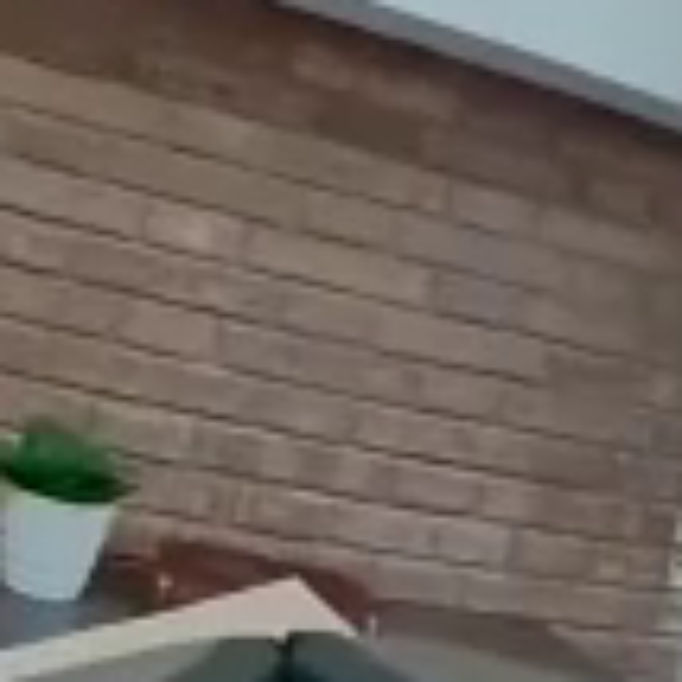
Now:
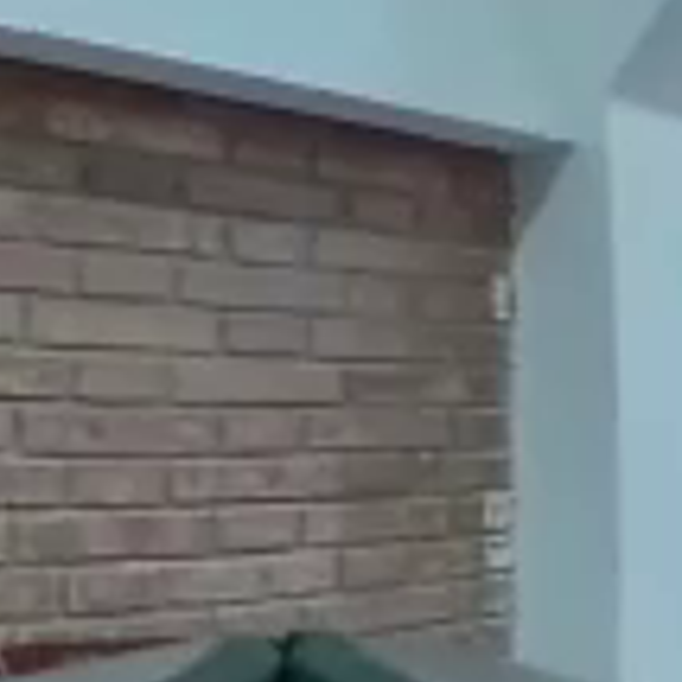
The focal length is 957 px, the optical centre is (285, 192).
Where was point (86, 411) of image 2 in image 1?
[287, 339]
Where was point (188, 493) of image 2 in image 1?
[371, 438]
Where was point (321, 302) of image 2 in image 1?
[540, 280]
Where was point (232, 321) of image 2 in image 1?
[445, 281]
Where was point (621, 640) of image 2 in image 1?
out of view
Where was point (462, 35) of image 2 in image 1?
out of view
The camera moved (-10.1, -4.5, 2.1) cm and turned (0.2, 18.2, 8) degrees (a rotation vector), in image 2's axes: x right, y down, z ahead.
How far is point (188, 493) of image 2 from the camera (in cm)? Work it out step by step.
Same point in image 1: (371, 438)
Lens distortion: too large to triangulate
Estimated depth: about 110.0 cm
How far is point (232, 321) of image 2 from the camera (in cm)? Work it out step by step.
Same point in image 1: (445, 281)
Lens distortion: small
With the camera's turn undone = (445, 281) rotated by (-0.2, -18.2, -8) degrees = (151, 282)
Parallax in x = 151 - 232 = -81 px
Pixels from centre = 151 - 285 = -134 px
Depth = (focal length * move right - pixels from centre * move ahead) / parallax = (957 * (-10.1) - (-134) * 2.1) / (-81) = (-9665.7 - (-281.4)) / (-81) = -9384.3 / (-81) = 115.9 cm
